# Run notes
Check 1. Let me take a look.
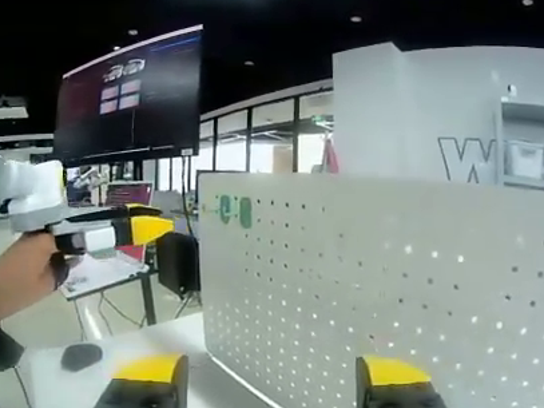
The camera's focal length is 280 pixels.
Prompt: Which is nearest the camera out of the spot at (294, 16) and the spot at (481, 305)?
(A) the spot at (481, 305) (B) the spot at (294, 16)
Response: (A)

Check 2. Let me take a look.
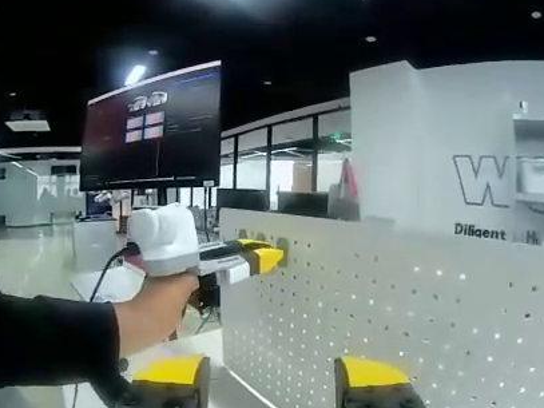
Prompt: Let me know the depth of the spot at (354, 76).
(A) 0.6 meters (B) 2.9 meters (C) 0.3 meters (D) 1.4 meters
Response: (B)

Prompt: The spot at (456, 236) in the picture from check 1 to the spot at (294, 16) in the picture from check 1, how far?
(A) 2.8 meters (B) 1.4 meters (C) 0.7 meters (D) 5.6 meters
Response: (A)

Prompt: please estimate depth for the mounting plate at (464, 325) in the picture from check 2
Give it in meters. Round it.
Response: 0.2 meters

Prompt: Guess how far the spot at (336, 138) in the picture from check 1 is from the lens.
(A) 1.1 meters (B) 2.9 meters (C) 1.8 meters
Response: (B)

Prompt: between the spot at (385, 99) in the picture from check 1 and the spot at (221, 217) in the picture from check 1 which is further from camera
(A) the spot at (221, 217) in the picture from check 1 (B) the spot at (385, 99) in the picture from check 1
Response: (B)

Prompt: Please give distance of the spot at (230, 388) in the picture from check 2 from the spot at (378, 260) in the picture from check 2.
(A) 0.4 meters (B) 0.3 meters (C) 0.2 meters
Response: (A)

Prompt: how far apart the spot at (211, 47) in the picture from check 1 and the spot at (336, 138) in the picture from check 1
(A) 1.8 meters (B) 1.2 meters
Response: (A)

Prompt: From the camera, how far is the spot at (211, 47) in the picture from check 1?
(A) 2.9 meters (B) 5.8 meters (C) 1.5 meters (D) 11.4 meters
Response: (A)

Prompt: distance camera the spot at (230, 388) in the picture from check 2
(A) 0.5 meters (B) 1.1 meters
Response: (A)

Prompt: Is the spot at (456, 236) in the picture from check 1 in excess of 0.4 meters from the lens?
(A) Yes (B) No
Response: (B)

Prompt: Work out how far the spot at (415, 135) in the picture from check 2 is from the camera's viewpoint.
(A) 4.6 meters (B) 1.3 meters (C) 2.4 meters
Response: (C)

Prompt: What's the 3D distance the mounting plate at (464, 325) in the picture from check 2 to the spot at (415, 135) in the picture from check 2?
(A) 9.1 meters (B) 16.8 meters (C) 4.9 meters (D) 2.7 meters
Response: (D)

